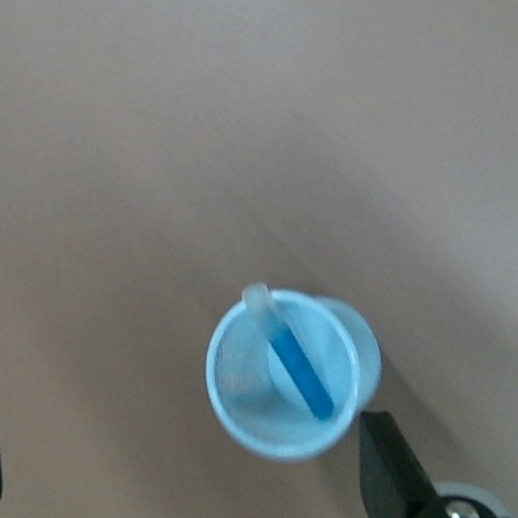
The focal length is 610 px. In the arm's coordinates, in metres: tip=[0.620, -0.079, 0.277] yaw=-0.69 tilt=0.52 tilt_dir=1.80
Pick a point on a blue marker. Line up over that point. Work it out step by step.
Blue marker: pixel (299, 364)
Spot straight below the gripper: (371, 357)
Gap right in the picture ≈ -0.033 m
Gap up in the picture ≈ 0.000 m
Picture right, in the arm's axes = (cos(yaw), sin(yaw)) = (cos(-0.69), sin(-0.69)) = (0.771, -0.637)
Picture up, in the arm's axes = (-sin(yaw), cos(yaw)) = (0.637, 0.771)
Move = gap right · picture right + gap up · picture up = -0.033 · (0.771, -0.637) + 0.000 · (0.637, 0.771) = (-0.025, 0.021) m
Goal = tip + move = (0.620, -0.079) + (-0.025, 0.021) = (0.595, -0.058) m
Length of the move = √((-0.025)² + 0.021²) = 0.033 m
Lined up before moving (within 0.02 m)? 0.033 ≥ 0.02, so no
